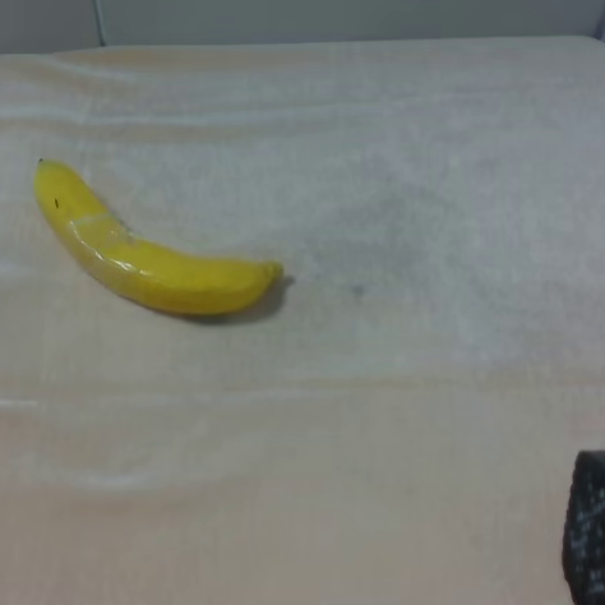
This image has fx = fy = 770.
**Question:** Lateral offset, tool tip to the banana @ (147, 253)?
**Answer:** 0.054 m left

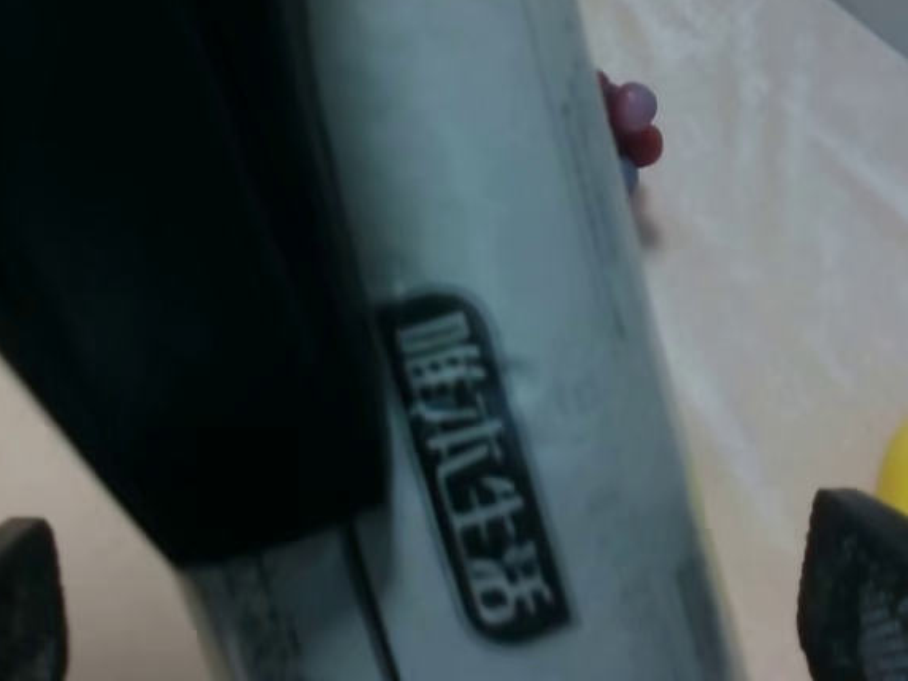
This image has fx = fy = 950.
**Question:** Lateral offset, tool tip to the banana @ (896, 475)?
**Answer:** 0.175 m right

